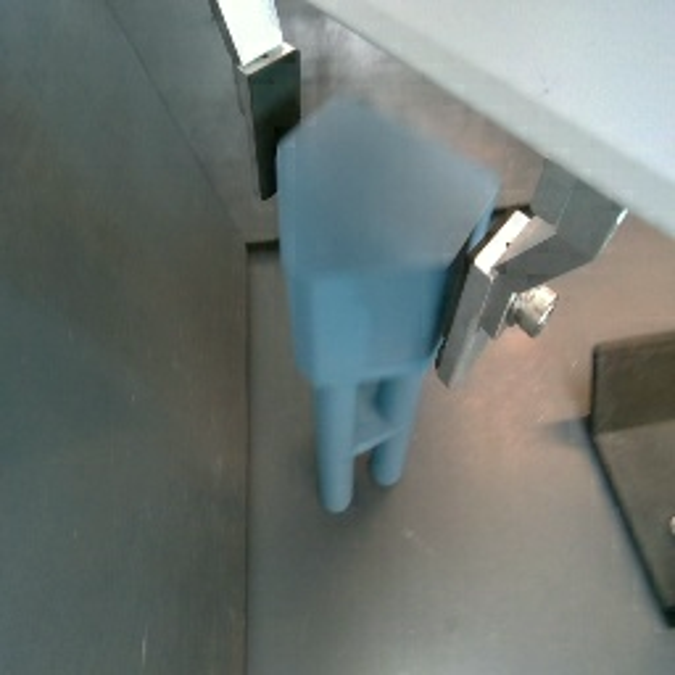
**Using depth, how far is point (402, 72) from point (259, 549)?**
Around 26.6 cm, point to point.

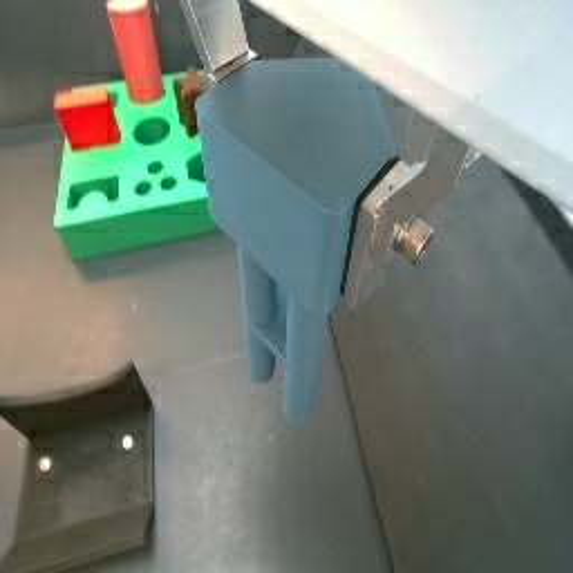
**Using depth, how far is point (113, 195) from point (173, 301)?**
Around 14.7 cm, point to point.

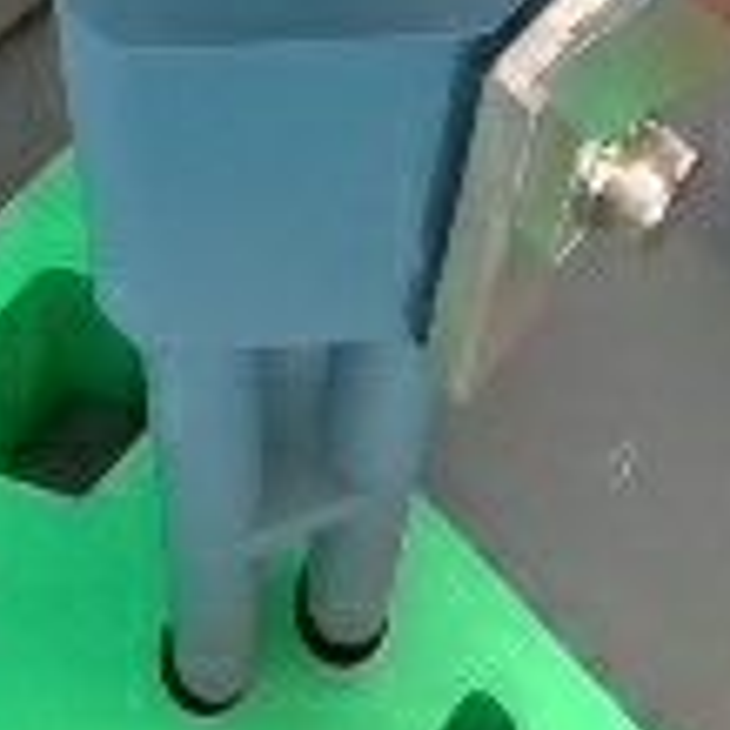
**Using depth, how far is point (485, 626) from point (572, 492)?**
Around 8.1 cm, point to point.

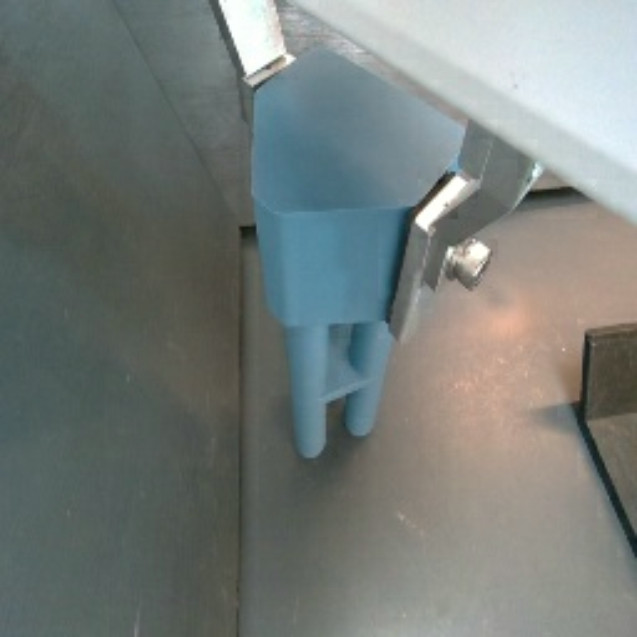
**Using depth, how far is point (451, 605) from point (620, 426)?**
Around 13.1 cm, point to point.

